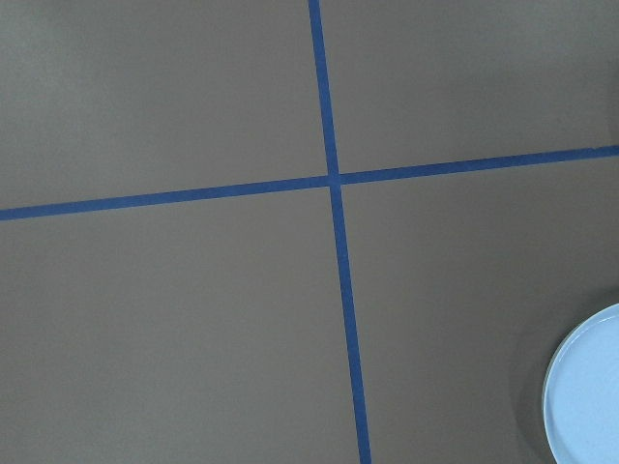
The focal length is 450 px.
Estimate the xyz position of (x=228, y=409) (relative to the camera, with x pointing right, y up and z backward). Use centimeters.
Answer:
(-7.1, -15.4, -39.4)

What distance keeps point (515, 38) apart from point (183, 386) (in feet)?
1.415

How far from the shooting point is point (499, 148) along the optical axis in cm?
40.1

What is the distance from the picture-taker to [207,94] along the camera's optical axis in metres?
0.406

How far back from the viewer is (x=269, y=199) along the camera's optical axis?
0.401m

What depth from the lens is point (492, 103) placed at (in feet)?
1.321

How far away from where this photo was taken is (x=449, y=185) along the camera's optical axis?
40.0 cm

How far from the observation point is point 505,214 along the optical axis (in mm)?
398

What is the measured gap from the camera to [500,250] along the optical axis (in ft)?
1.301

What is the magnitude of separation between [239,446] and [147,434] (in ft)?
0.268

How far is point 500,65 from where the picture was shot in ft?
1.326

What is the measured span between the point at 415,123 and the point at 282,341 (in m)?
0.228

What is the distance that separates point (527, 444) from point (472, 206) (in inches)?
8.37

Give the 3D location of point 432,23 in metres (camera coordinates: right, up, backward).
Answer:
(0.112, 0.191, -0.407)

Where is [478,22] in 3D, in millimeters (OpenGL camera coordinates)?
(153, 192, -406)

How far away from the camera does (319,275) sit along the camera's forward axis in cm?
39.8

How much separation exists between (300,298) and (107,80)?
26.3 centimetres

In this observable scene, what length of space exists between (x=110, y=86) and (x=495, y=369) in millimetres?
426
